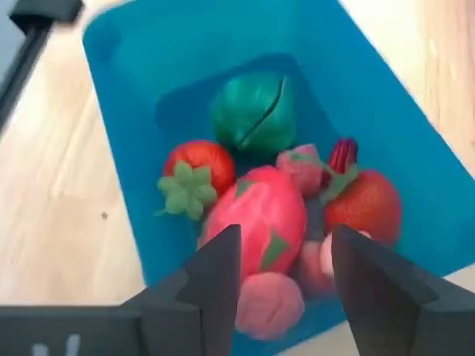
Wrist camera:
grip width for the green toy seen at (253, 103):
4.5 centimetres
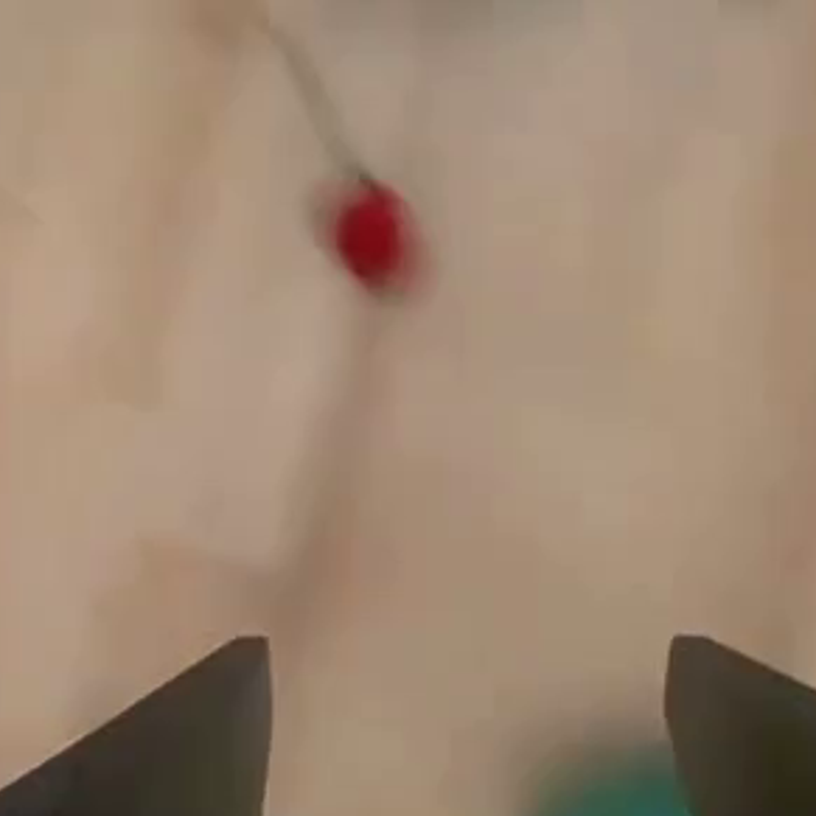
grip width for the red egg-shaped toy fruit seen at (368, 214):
2.1 centimetres
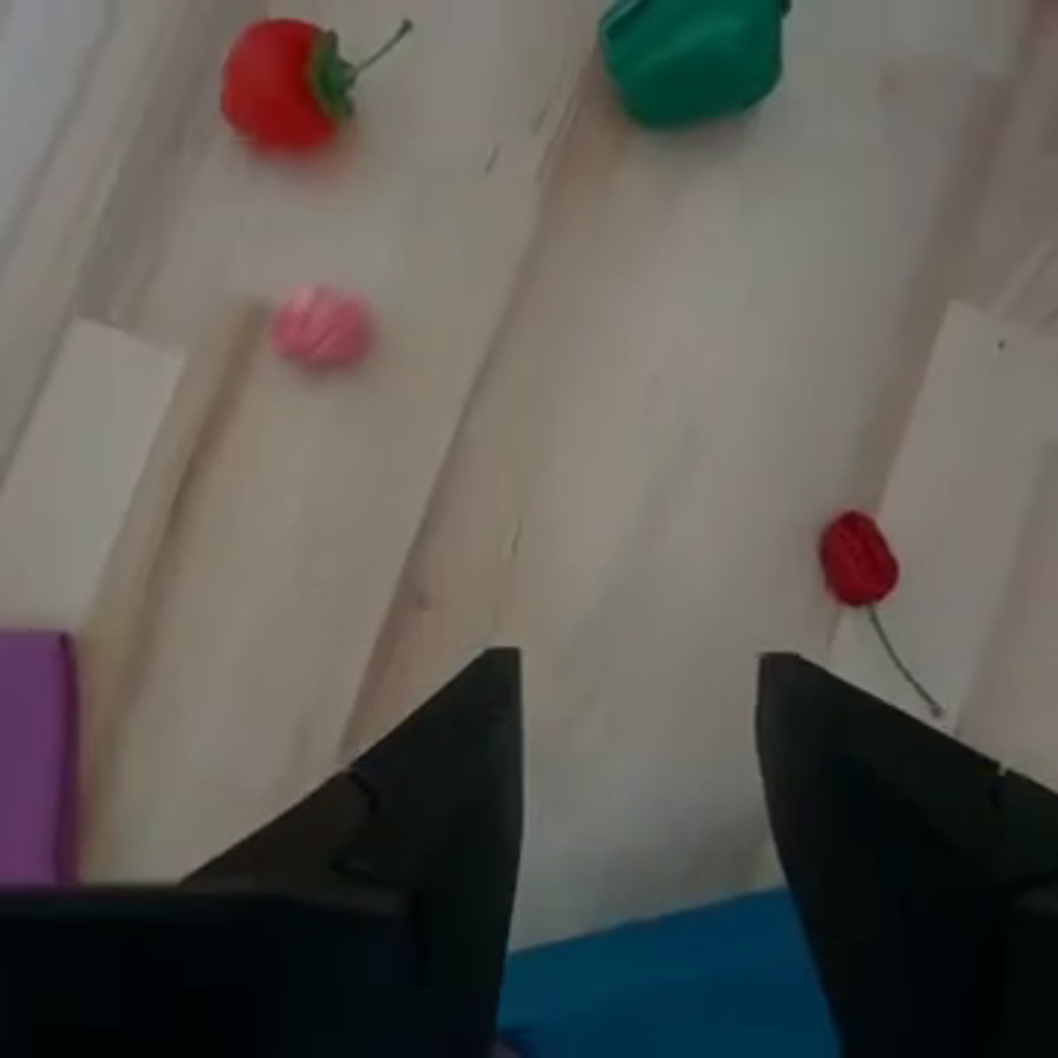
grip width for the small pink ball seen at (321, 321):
3.2 centimetres
